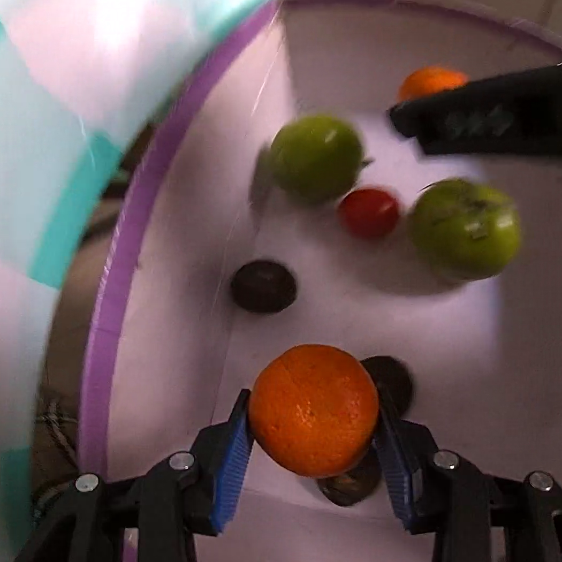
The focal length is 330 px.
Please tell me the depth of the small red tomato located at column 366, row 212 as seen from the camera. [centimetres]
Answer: 17.1
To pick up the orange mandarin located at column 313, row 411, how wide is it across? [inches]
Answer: 1.6
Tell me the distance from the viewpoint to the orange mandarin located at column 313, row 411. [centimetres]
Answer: 9.6
